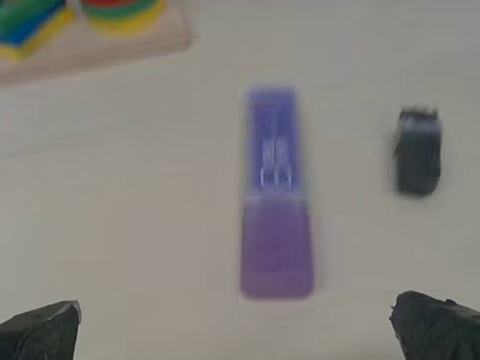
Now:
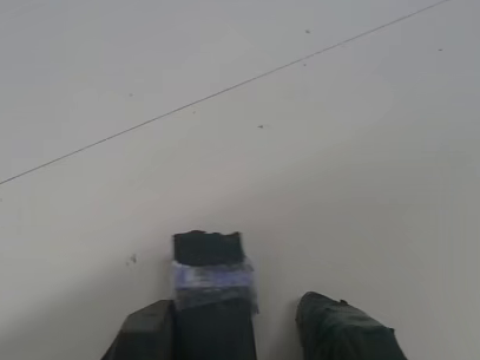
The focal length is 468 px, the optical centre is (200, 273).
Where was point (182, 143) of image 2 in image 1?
[407, 86]
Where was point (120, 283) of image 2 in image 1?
[363, 138]
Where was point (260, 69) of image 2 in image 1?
[464, 57]
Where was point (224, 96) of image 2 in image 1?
[437, 68]
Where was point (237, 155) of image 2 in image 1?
[440, 95]
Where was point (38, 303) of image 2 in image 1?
[318, 139]
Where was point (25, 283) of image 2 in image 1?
[312, 131]
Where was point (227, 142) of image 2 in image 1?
[434, 89]
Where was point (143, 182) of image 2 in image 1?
[381, 100]
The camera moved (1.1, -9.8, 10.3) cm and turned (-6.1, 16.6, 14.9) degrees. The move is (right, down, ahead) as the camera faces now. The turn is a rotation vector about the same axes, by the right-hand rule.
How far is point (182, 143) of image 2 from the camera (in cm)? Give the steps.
Same point in image 1: (407, 86)
Lens distortion: small
With the camera's turn undone = (407, 86) rotated by (6.1, -16.6, -14.9) degrees = (209, 11)
Disparity in y = 11 − 143 = -132 px
Pixels from centre = 11 − 273 = -262 px
Depth = (focal length × move down − pixels from centre × move ahead) / disparity = (468 × (-9.8) − (-262) × 10.3) / (-132) = (-4586.4 − (-2698.6)) / (-132) = -1887.8 / (-132) = 14.3 cm
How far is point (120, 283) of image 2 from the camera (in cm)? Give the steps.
Same point in image 1: (363, 138)
Lens distortion: small
With the camera's turn undone = (363, 138) rotated by (6.1, -16.6, -14.9) degrees = (180, 70)
Disparity in y = 70 − 283 = -213 px
Pixels from centre = 70 − 273 = -203 px
Depth = (focal length × move down − pixels from centre × move ahead) / disparity = (468 × (-9.8) − (-203) × 10.3) / (-213) = (-4586.4 − (-2090.9)) / (-213) = -2495.5 / (-213) = 11.7 cm
